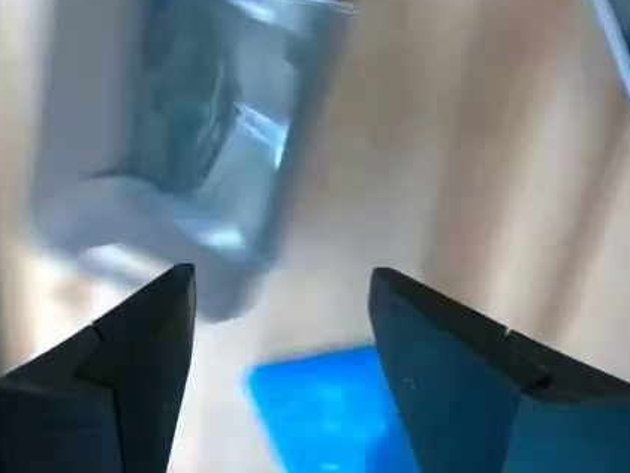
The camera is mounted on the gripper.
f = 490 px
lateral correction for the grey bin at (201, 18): Left
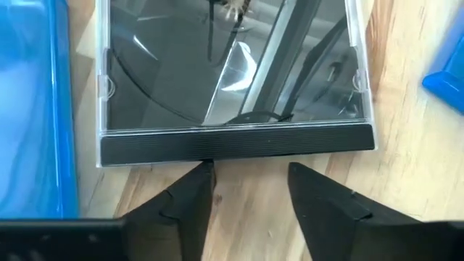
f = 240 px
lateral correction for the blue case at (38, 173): Left
